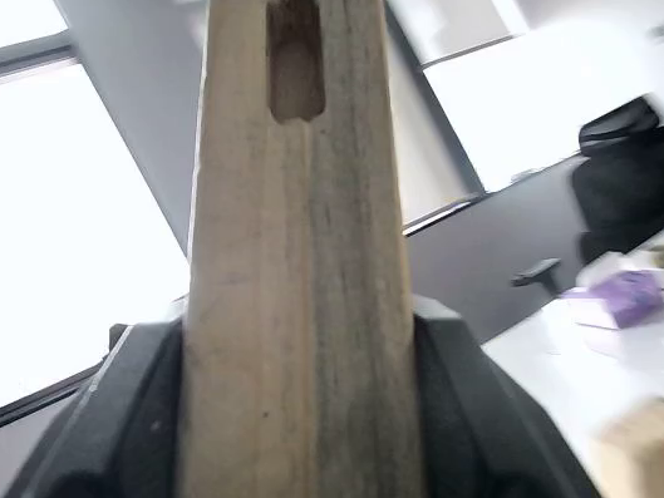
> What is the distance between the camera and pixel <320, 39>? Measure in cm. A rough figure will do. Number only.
9
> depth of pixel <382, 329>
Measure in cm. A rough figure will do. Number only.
7
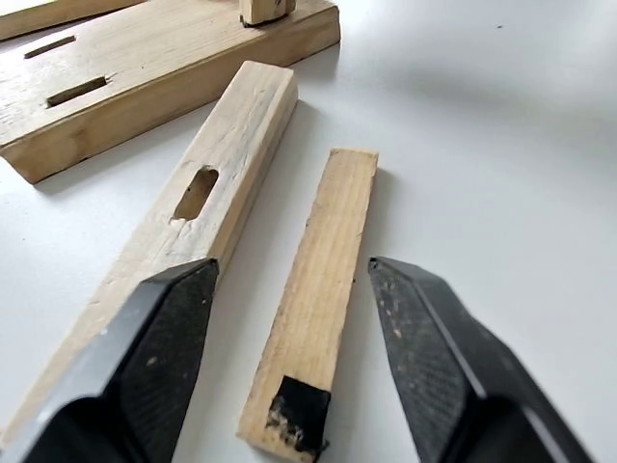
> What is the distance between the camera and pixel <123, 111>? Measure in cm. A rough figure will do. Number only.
17
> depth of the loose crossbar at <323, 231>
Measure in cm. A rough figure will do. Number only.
12
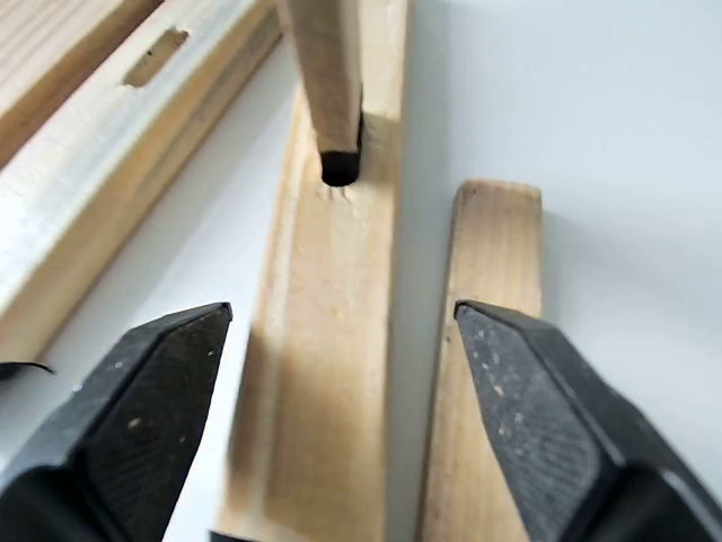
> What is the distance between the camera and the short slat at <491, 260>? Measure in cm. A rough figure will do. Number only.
11
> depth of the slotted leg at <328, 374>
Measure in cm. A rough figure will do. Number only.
9
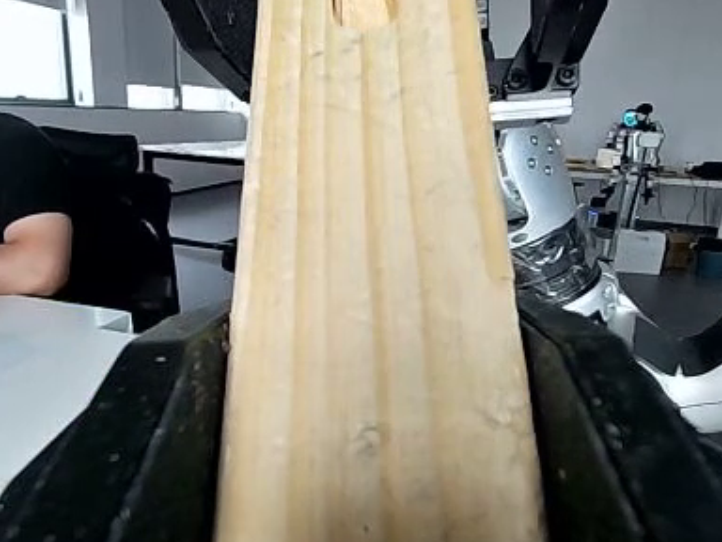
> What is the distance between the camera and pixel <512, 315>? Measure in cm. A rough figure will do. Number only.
7
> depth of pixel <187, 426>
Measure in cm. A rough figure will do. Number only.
6
